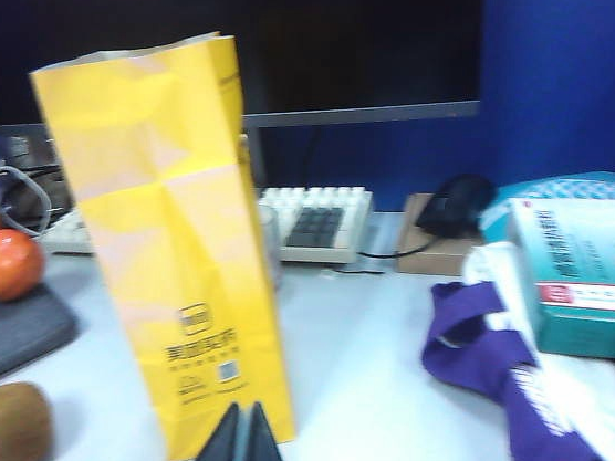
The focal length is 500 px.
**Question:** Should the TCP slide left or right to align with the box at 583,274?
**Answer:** Right!

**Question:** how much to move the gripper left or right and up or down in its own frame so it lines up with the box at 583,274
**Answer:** The gripper should go 20.4 cm to the right and 13.3 cm down.

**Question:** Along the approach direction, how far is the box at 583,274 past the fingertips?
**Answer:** Around 21.6 cm to go.

